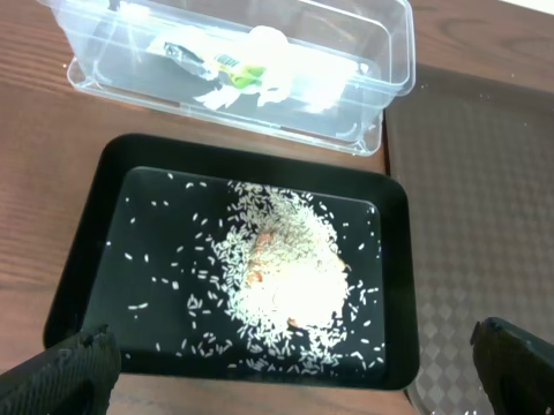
The black tray located at (149, 166): how wide? (Unit: cm) No need to be exact.
I'd put it at 19 centimeters.

wondering how long the black tray located at (149, 166) is
(Unit: cm) No need to be exact.
It measures roughly 28 centimeters.

What distance is the black tray located at (149, 166) from the camera at? (Unit: cm) No need to be exact.
Estimated at 35 centimeters.

